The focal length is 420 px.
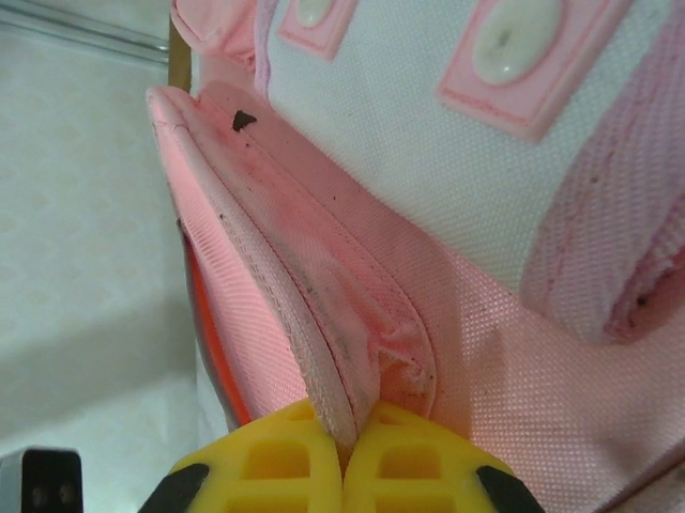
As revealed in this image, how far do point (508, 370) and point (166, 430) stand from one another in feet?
2.292

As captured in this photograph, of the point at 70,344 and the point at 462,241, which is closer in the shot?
the point at 462,241

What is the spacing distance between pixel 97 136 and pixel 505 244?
691 millimetres

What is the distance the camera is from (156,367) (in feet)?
2.137

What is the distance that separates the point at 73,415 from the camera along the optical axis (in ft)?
1.918

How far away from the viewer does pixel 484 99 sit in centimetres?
7.1

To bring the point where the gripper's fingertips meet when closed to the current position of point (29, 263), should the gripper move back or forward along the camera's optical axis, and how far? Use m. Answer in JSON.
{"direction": "forward", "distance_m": 0.468}

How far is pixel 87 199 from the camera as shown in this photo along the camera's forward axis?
605 millimetres

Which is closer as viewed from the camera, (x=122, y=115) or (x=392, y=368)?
(x=392, y=368)

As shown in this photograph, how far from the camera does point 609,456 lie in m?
0.068

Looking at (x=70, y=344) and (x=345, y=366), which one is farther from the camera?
(x=70, y=344)

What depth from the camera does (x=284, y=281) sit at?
3.24 inches

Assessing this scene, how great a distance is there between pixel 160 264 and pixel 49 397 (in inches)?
9.11

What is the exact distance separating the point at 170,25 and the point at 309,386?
68.0 cm

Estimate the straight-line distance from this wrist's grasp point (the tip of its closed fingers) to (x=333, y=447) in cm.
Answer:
2.5

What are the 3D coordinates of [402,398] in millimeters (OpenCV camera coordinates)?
(13, 29, 87)

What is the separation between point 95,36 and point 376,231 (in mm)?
694

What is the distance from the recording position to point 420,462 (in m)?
0.071

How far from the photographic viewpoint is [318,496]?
2.22 inches

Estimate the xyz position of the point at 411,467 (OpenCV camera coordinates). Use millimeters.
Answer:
(12, 35, 71)

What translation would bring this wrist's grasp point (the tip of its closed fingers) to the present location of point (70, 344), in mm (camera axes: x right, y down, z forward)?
(-383, 83, 493)

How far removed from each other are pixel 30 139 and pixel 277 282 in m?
0.657

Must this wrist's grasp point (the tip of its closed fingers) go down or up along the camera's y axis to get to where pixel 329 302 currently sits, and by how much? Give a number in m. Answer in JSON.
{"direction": "up", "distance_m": 0.028}

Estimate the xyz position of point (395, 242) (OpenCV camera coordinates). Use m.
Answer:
(0.012, -0.004, 0.099)

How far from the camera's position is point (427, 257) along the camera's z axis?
0.306 feet
